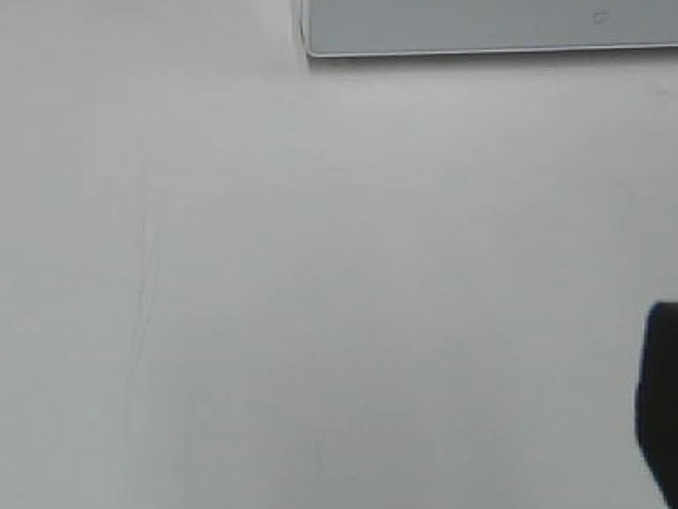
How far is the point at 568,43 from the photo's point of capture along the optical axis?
54.3 cm

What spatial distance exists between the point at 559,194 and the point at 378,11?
14.7 centimetres

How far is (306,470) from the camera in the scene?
0.392 m

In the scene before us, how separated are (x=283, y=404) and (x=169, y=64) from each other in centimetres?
24.0

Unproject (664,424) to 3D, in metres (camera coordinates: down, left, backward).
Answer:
(0.022, -0.042, -0.121)

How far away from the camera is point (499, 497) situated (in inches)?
15.38

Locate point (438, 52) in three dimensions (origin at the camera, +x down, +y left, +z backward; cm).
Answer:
(-12.5, -6.2, -53.8)

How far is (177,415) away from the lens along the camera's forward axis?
1.322 ft

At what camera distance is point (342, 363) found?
1.387 feet

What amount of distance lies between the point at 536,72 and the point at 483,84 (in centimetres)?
3.7

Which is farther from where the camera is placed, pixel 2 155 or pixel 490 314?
pixel 2 155

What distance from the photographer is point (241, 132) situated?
19.92 inches

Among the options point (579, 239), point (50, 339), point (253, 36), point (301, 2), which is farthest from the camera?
point (253, 36)

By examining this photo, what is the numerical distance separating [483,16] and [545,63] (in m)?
0.058

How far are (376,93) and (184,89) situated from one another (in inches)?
4.62

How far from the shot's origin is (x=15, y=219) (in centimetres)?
46.1

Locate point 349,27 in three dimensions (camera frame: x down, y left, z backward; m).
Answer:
(-0.134, -0.007, -0.511)

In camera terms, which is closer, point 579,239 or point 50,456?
point 50,456

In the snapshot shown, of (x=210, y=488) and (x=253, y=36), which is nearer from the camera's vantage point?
(x=210, y=488)

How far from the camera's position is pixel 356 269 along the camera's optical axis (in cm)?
45.4

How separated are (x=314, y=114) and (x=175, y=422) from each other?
205 millimetres

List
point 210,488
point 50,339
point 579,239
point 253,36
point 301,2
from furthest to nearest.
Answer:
point 253,36
point 301,2
point 579,239
point 50,339
point 210,488

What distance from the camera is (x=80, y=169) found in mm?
484
